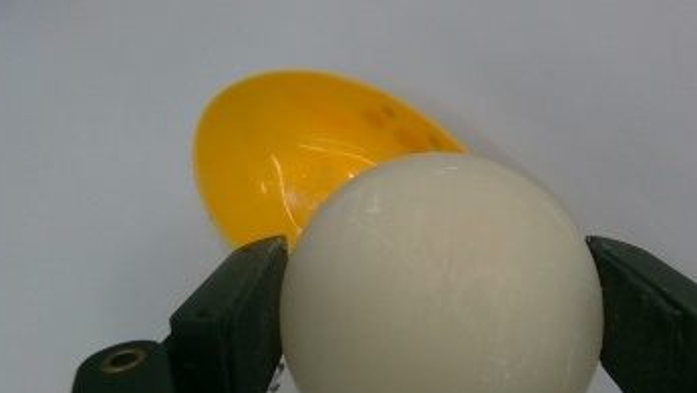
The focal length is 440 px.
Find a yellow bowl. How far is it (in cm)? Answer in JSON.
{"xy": [299, 125], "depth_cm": 17.4}
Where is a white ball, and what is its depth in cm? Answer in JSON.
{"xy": [444, 297], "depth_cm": 7.8}
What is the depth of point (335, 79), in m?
0.161
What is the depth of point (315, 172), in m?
0.177
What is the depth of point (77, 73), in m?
0.250
